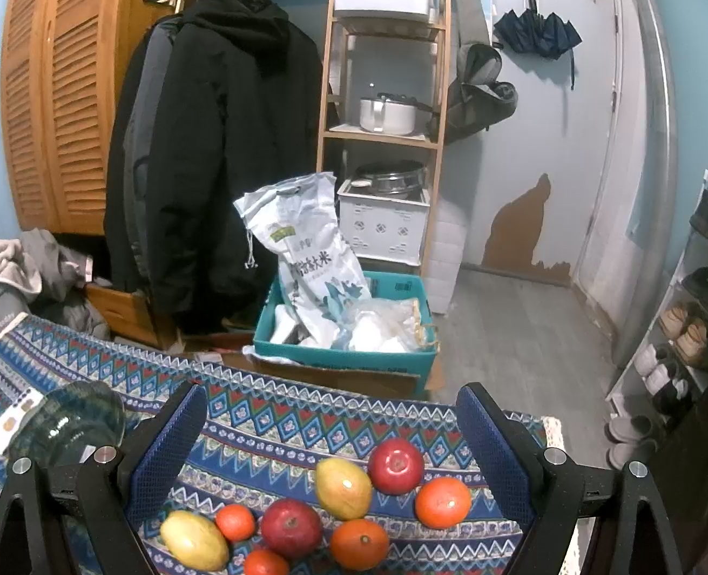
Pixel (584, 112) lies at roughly 115.1 cm from the camera.
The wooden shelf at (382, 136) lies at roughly 72.9 cm from the camera.
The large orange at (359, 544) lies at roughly 26.4 cm from the camera.
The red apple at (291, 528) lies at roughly 27.0 cm from the camera.
